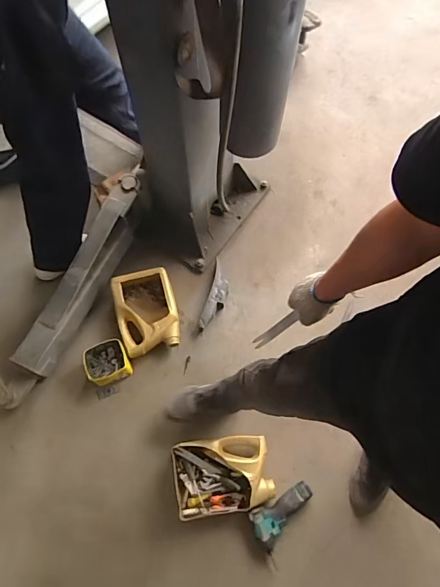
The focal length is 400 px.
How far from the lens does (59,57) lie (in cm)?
91.8

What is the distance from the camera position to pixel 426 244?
461mm

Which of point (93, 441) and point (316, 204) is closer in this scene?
point (93, 441)

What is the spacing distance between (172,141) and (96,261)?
0.495 meters

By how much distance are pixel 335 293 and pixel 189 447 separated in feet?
2.564

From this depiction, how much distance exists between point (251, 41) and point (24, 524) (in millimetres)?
1438

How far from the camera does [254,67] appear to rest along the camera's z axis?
2.943 feet

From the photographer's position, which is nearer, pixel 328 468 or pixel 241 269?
pixel 328 468

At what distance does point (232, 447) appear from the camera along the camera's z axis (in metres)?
1.217

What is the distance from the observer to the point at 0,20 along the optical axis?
76.7 cm

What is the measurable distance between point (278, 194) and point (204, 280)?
1.594 ft

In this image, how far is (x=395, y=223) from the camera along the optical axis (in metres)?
0.445

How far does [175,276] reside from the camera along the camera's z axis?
4.985 feet

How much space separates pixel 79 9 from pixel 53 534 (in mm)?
1870

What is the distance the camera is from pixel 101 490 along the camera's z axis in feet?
4.248

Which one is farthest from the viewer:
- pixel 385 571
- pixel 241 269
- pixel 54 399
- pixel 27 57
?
pixel 241 269

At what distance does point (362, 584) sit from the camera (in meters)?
1.149

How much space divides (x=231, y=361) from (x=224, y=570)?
617mm

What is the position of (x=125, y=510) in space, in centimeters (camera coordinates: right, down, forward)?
(-30.1, 69.1, 127.7)

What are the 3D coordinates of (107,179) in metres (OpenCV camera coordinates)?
(-0.468, -0.472, 1.672)

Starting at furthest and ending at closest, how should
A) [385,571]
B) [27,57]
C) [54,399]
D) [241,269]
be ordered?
[241,269]
[54,399]
[385,571]
[27,57]

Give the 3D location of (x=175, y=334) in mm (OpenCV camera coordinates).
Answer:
(-153, 138, 1366)
